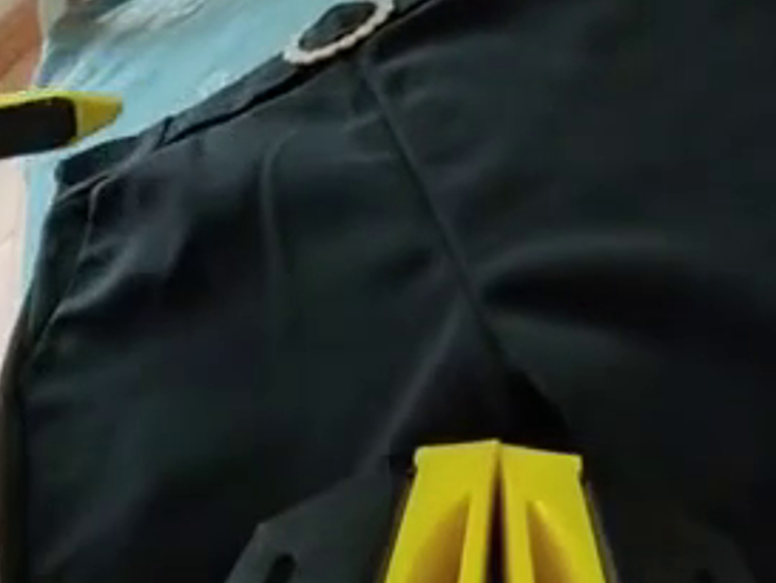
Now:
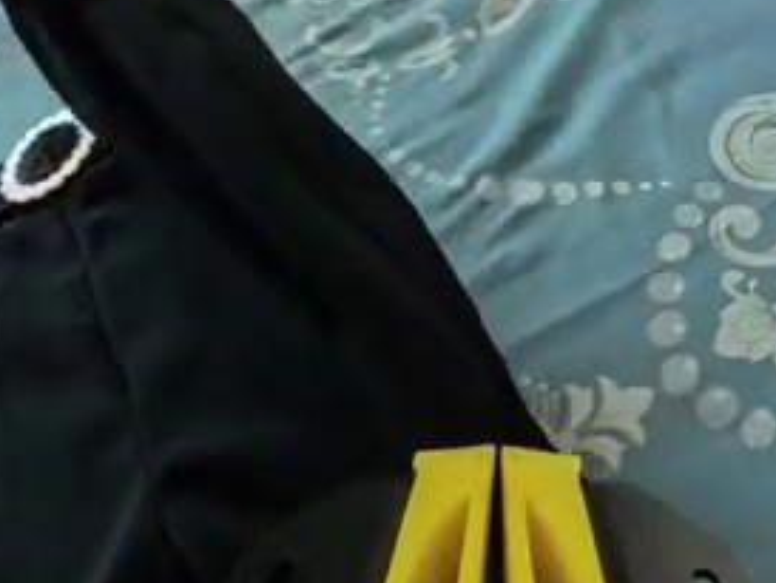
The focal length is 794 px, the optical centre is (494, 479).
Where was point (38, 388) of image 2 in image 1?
[332, 231]
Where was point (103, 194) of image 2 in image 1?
[402, 46]
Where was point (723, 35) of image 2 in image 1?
out of view
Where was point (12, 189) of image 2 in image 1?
[298, 56]
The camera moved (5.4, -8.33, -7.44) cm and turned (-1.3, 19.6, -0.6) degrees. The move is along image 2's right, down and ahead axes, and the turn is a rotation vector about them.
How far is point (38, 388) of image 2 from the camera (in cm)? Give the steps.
In image 1: (332, 231)
Lens distortion: too large to triangulate
Depth by eye ≈ 41.1 cm
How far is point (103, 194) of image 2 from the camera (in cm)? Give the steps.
In image 1: (402, 46)
Lens distortion: too large to triangulate
Depth by eye ≈ 45.6 cm
